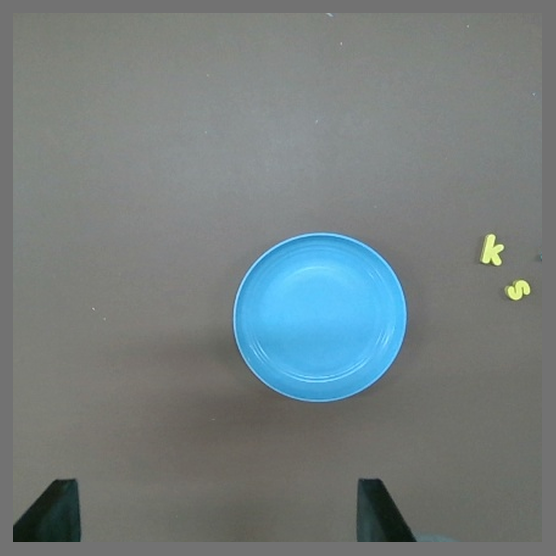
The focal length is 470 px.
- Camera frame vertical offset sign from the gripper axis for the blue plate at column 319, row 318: Up.
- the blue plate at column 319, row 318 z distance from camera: 55.8 cm.
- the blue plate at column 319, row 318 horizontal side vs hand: Right.
